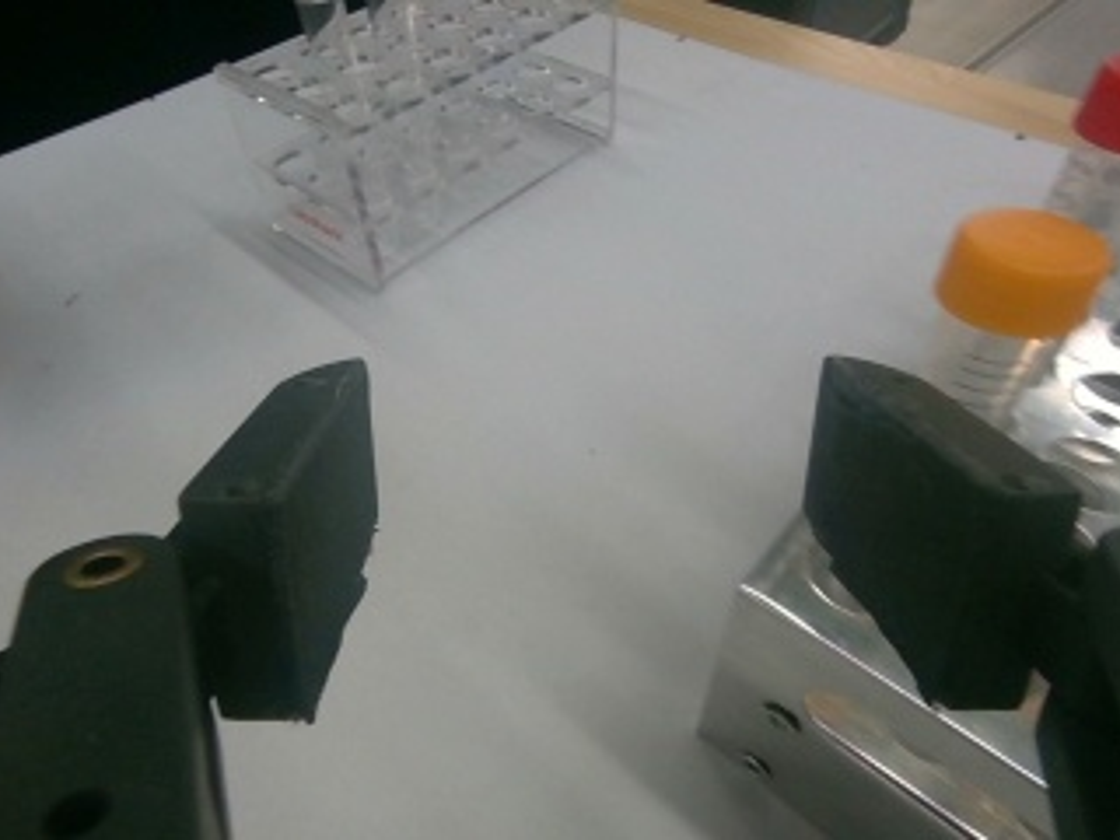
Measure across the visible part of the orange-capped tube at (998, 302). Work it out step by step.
True size: about 1.9 cm
Endpoints: (943, 272), (1063, 337)
Size in pixels = sqrt((1063 - 943)^2 + (337 - 272)^2) = 136 px
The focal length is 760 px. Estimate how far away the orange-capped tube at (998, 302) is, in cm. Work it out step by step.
Depth = focal length * true size / size in pixels = 760 * 1.9 / 136 = 10.6 cm
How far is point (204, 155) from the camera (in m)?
0.396
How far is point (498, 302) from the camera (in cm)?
30.4
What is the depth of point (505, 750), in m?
0.190
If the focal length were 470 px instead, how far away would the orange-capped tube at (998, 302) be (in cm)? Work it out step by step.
Depth = focal length * true size / size in pixels = 470 * 1.9 / 136 = 6.6 cm
